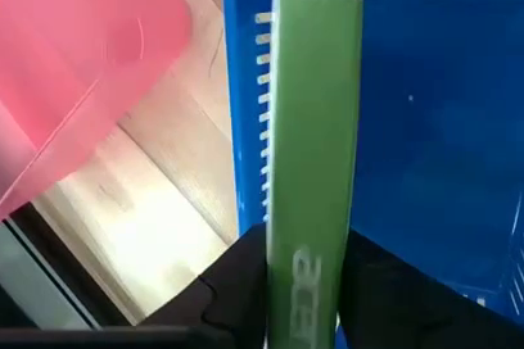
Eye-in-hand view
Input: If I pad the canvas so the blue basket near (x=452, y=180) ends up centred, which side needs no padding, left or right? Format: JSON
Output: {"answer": "left"}
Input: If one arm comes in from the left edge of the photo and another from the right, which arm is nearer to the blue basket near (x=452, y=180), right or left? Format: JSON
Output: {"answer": "right"}
